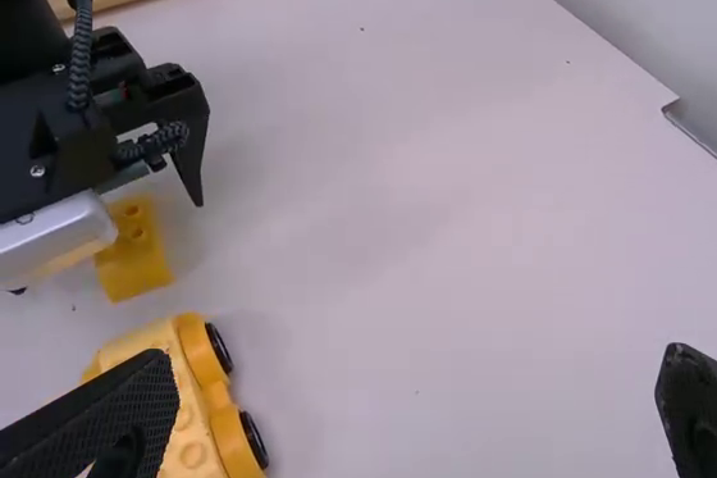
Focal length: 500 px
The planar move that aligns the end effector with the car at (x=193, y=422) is 9.1 cm to the left and 10.3 cm down.
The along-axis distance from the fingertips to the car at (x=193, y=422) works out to 7.2 cm.
